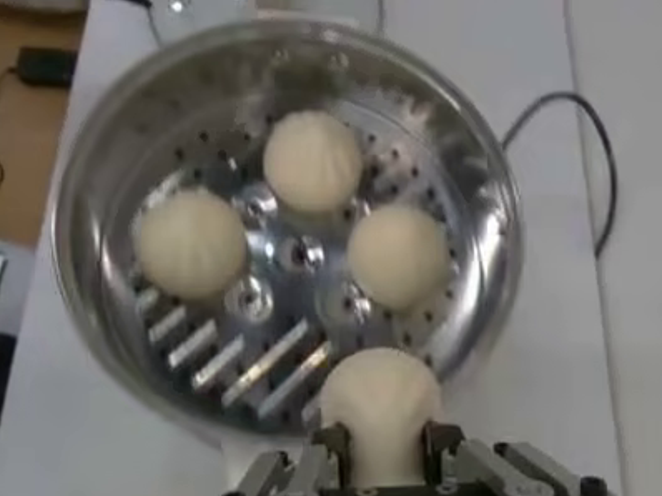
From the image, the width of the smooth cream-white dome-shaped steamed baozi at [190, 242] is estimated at 3 inches.
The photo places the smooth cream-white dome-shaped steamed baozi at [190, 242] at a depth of 14 inches.
